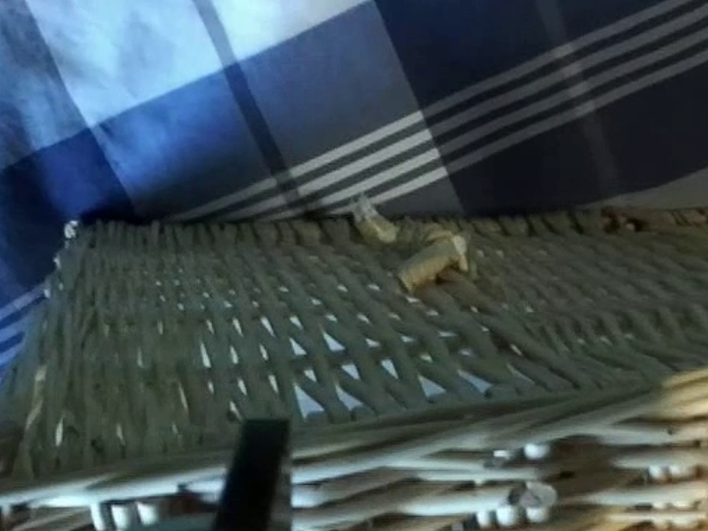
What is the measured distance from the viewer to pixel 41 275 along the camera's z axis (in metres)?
0.531

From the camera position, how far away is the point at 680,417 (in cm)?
22.5

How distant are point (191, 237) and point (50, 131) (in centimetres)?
8.7

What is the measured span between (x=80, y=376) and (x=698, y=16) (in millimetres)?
373

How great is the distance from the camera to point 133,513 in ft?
0.734

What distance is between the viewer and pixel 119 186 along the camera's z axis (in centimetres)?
52.8

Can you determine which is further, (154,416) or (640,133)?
(640,133)

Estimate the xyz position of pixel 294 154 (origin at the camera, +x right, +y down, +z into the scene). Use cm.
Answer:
(-3.0, -5.6, 52.7)

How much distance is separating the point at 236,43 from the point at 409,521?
0.333 metres

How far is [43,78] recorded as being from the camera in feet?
1.657

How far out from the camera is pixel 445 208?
0.544 m

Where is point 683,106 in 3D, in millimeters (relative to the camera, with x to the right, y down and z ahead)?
(171, -82, 537)

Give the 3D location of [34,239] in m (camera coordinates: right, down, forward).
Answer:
(-0.163, -0.013, 0.528)

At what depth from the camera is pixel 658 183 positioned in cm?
55.0

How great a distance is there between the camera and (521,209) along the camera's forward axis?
0.548 metres

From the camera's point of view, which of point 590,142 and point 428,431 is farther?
point 590,142

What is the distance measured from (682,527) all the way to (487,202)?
1.068ft

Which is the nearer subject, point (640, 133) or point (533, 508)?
point (533, 508)

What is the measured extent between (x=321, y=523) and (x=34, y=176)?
1.138 feet

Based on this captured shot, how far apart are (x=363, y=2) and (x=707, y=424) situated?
33.4cm

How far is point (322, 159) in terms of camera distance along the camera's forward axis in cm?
53.0
